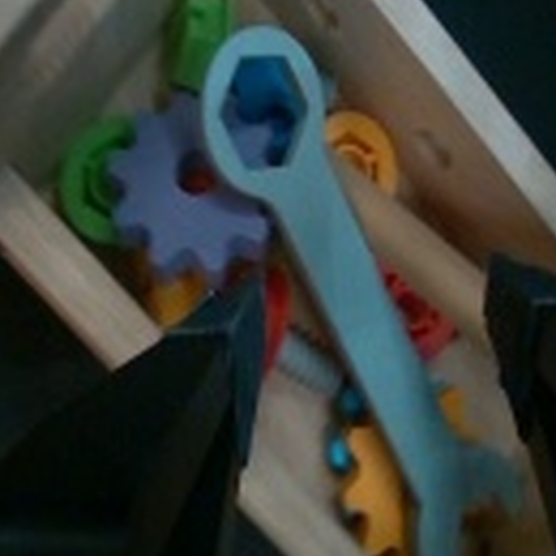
Can you tell how far the blue wrench seen at <331, 271> is from the camera in metres?
=> 0.197 m
Seen from the camera, which is farther off, the point at <130, 476> or the purple gear seen at <190, 220>?
=> the purple gear seen at <190, 220>
Checking: how far is the point at <429, 442> from my camera right now in metres?
=> 0.216 m
please estimate depth for the point at <523, 536>
I need it in metres.
=> 0.231 m
Which is closest to the camera between the point at <220, 233> and the point at <481, 2>?
=> the point at <220, 233>
What's the range from the camera to the point at <241, 250> in metres?
=> 0.192 m
